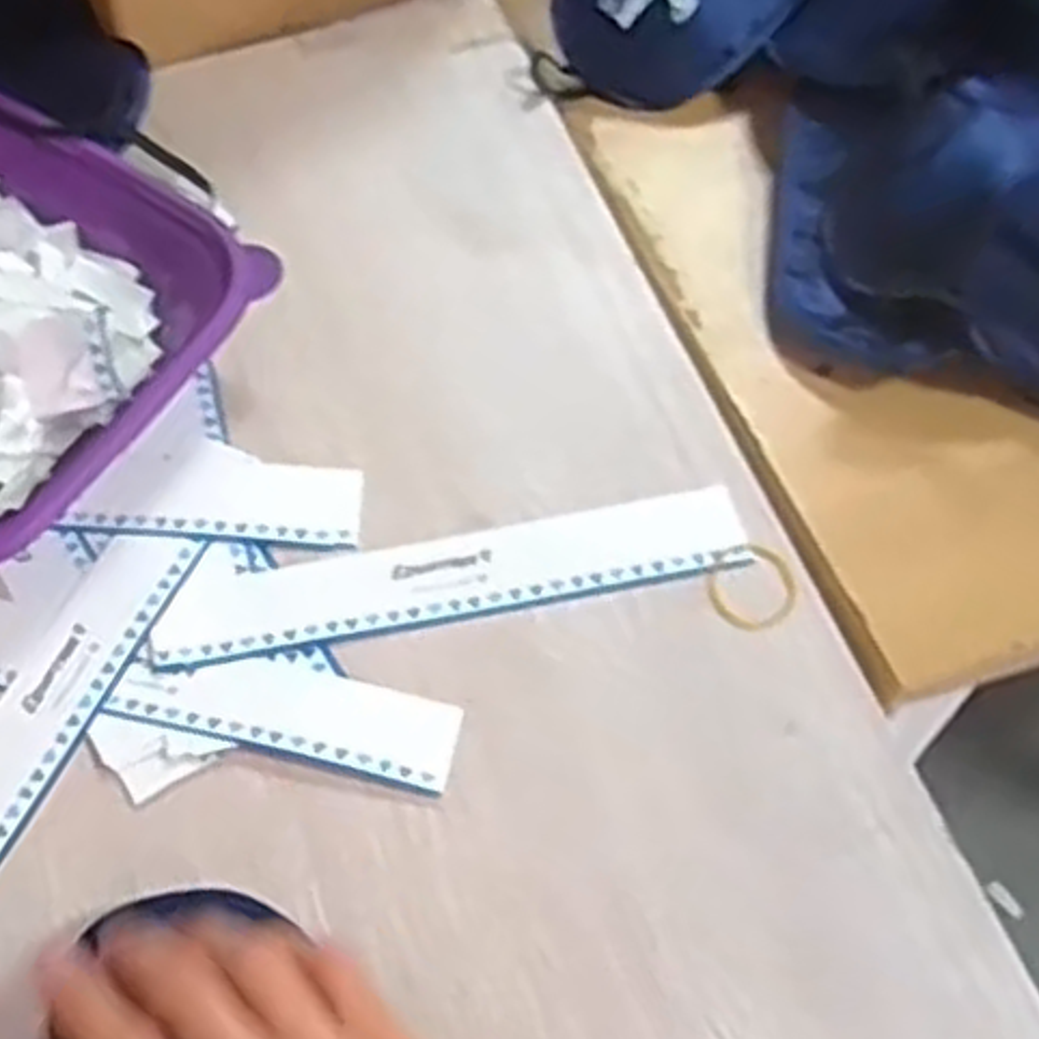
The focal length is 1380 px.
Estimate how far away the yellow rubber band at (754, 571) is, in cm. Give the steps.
Edges: (717, 617), (790, 567)
Physical span ≈ 3.1 cm
Span in pixels = √((790 - 717)² + (617 - 567)²) = 88 px
Distance from the camera = focal length · physical span / span in pixels = 1380 · 3.1 / 88 = 48.6 cm
